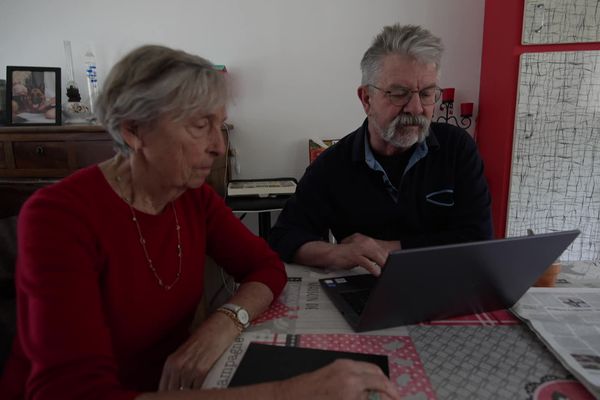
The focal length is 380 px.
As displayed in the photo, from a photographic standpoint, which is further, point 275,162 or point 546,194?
point 275,162

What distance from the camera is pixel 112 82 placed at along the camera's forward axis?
71 cm

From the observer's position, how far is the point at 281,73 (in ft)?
8.43

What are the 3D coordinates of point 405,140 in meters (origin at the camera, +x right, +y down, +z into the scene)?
(0.35, -0.20, 1.25)

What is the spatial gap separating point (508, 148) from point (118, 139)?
2.21 meters

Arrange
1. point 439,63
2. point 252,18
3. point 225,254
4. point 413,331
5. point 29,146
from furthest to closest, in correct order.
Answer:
point 252,18 → point 29,146 → point 439,63 → point 225,254 → point 413,331

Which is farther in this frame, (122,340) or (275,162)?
(275,162)

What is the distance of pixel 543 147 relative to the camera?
2217 mm

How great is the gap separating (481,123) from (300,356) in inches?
96.1

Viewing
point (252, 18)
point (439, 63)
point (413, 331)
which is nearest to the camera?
point (413, 331)

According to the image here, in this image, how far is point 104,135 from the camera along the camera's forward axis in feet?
6.78

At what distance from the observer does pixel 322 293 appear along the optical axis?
891 mm

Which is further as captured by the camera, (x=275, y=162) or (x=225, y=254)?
(x=275, y=162)

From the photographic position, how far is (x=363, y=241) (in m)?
0.98

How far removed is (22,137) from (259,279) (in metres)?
1.94

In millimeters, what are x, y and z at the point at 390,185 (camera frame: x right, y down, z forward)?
(305, -49, 1266)

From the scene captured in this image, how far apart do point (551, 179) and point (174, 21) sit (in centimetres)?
259

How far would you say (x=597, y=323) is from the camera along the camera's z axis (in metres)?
0.72

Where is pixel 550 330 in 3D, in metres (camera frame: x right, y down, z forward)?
(0.47, 0.24, 0.70)

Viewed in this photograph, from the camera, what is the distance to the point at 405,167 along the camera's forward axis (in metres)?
1.30

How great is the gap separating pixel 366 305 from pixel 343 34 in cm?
229

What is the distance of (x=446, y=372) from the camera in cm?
60

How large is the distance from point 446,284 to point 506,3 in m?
2.24
